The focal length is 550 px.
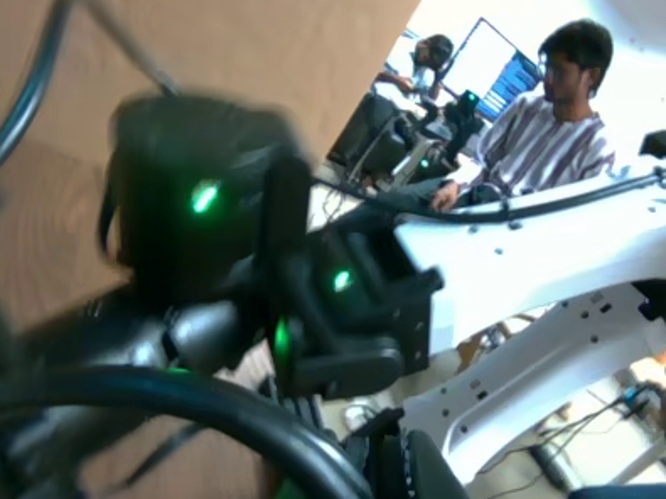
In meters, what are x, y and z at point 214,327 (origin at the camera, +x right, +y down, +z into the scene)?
(-0.047, 0.032, 0.226)

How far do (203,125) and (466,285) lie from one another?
0.135 metres

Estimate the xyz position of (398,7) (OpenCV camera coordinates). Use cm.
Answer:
(9.5, -34.3, 78.1)

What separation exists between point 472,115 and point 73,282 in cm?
229.9

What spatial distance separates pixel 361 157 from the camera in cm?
293.2

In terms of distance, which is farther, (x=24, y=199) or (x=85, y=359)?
(x=24, y=199)

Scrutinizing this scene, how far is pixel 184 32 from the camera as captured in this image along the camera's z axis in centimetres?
73.3

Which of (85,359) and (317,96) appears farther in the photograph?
(317,96)

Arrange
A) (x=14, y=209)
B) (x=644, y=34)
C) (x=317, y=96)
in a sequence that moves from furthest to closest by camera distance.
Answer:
(x=644, y=34) > (x=317, y=96) > (x=14, y=209)

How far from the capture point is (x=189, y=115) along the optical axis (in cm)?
19.9

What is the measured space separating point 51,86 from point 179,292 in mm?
647

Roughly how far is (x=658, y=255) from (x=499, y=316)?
99mm

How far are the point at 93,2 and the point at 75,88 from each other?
0.112 m

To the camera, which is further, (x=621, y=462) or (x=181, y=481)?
(x=621, y=462)

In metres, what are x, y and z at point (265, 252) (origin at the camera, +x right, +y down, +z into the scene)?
(-0.026, 0.001, 0.218)

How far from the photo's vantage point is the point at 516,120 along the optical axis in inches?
79.82

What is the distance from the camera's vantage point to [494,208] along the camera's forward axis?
0.289m

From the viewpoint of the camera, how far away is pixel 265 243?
214 millimetres

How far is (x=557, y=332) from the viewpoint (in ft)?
1.179

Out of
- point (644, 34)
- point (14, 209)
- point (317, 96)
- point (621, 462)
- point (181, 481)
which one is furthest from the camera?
point (644, 34)

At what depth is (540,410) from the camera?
36.2cm

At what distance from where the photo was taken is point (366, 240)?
0.271 metres

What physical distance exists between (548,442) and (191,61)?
8.190 feet
